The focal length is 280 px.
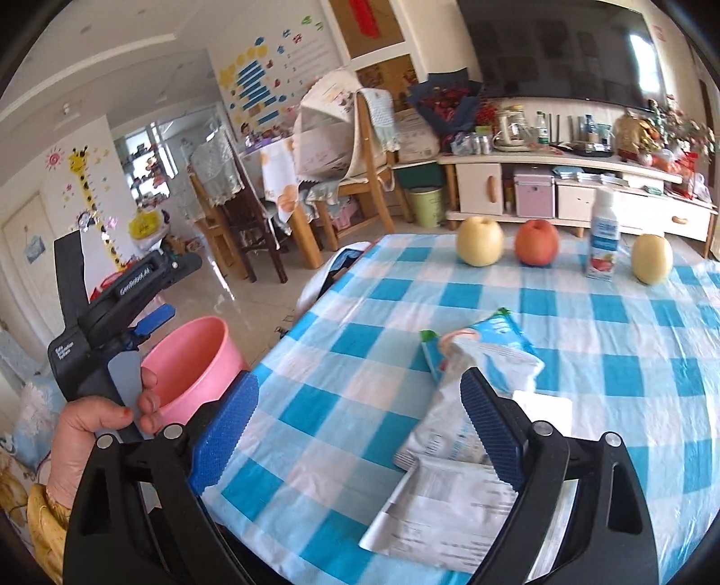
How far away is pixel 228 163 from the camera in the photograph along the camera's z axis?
1106 millimetres

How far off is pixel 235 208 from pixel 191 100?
143.98 inches

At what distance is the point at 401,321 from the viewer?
0.364 metres

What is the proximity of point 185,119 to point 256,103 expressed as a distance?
2.529 meters

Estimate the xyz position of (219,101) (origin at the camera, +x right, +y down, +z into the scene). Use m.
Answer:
(-2.464, -3.421, 3.431)

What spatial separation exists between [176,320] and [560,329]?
2194 mm

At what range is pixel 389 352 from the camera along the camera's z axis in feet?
1.066

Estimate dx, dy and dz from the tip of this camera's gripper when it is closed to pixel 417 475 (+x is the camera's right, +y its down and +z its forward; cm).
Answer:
(4.0, 9.4, 4.2)

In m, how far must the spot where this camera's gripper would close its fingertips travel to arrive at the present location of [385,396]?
0.161

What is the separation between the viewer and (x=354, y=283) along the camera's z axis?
47.5 centimetres

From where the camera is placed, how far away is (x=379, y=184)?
143.5 centimetres

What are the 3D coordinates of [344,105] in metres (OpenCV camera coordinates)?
(-0.085, -0.968, 1.149)

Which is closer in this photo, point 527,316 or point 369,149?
point 527,316

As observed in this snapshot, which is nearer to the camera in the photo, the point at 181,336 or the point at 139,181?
the point at 181,336

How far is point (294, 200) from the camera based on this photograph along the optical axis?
139.6 cm

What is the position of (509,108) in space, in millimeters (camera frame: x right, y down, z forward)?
(828, -1063, 1115)

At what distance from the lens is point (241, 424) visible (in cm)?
9.2

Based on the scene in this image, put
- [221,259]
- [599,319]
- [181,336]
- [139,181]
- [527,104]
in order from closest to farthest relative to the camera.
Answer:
1. [599,319]
2. [181,336]
3. [527,104]
4. [221,259]
5. [139,181]

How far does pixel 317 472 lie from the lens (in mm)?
219

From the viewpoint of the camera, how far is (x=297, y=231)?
1.501m

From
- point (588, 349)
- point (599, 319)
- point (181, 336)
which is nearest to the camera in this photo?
point (588, 349)

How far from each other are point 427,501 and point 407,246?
0.460 metres

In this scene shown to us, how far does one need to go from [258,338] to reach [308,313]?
925mm

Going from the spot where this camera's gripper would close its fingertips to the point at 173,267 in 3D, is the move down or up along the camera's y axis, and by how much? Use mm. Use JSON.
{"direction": "up", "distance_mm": 61}

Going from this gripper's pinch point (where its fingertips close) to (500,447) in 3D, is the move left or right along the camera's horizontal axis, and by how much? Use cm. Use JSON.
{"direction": "right", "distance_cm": 4.3}

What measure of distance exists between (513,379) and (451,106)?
1460 millimetres

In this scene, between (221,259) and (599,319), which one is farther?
(221,259)
